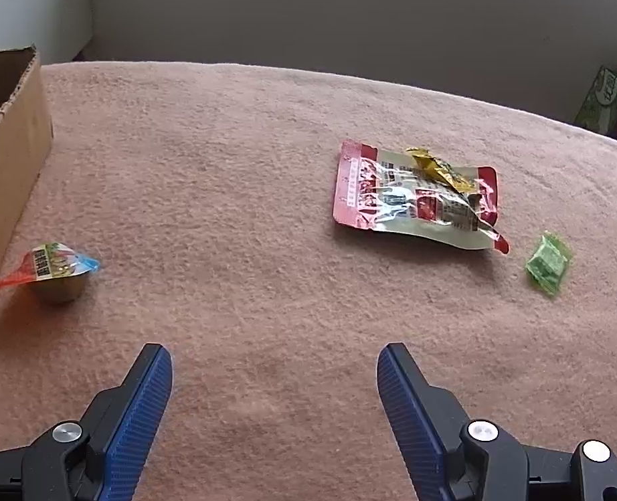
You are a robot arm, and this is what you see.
(1) What's the camera's distance to the spot at pixel x=353, y=405?
Solution: 0.144 m.
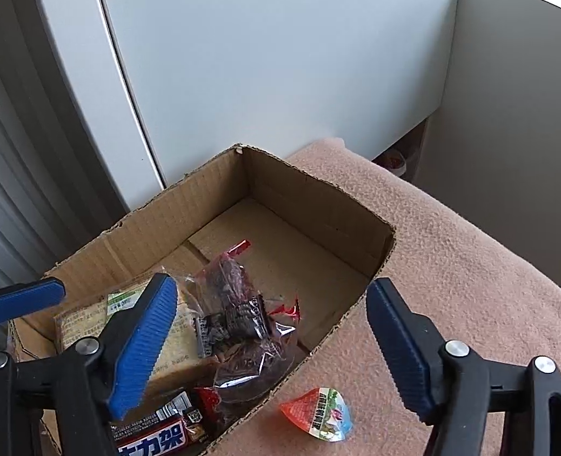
(2) What's the camera's distance to the spot at pixel x=487, y=170?
Solution: 0.637 m.
